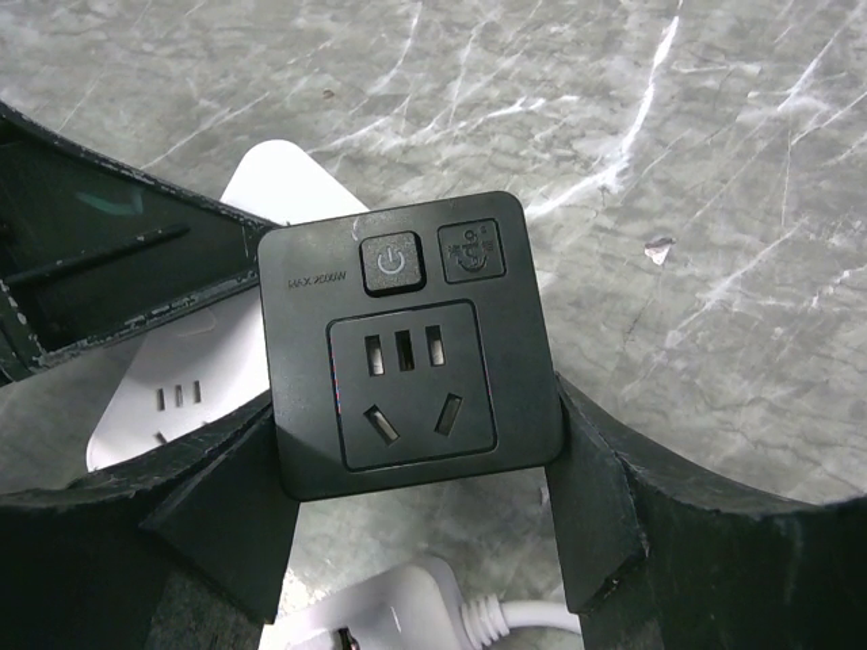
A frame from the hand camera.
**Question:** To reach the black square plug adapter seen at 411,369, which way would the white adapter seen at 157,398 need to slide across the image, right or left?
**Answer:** Right

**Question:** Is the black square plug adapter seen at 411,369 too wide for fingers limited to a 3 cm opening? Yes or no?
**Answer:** Yes

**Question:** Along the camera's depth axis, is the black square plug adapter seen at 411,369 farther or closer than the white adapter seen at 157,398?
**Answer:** Closer

